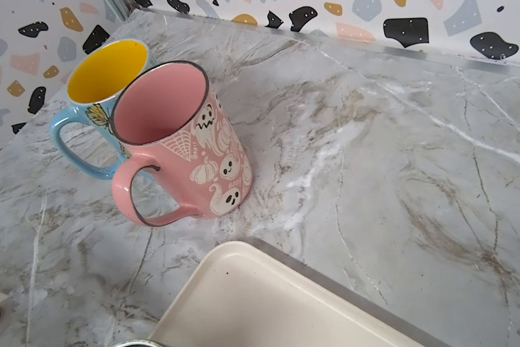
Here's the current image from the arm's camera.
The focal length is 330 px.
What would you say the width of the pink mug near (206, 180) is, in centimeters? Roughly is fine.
About 10 cm
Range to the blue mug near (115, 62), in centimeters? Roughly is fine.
About 34 cm
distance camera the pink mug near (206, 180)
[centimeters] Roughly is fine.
About 29 cm
